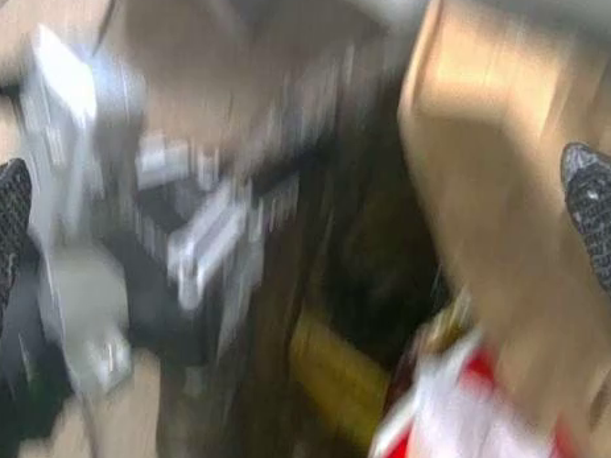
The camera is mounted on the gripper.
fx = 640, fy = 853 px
(1) In terms of depth, which comes first from the camera: the surface at (78, 24) or the surface at (226, 107)?
Options: the surface at (226, 107) | the surface at (78, 24)
Solution: the surface at (226, 107)
(2) If I'm looking through this camera, how far away is the surface at (263, 54)?
Options: 39.7 centimeters | 81.9 centimeters
Solution: 81.9 centimeters
(3) Please compare the surface at (502, 62) and the surface at (322, 115) and say which is nearer to the camera.
Options: the surface at (502, 62) | the surface at (322, 115)
Solution: the surface at (502, 62)
(4) i need the depth for the surface at (287, 54)
Options: 80.2 centimeters | 146.8 centimeters
Solution: 80.2 centimeters
(5) Work out how far the surface at (305, 107) is from the surface at (226, 107).
Options: 102.8 centimeters | 53.8 centimeters | 28.2 centimeters
Solution: 53.8 centimeters
(6) depth of the surface at (305, 107)
Options: 29.5 centimeters | 21.0 centimeters
Solution: 29.5 centimeters
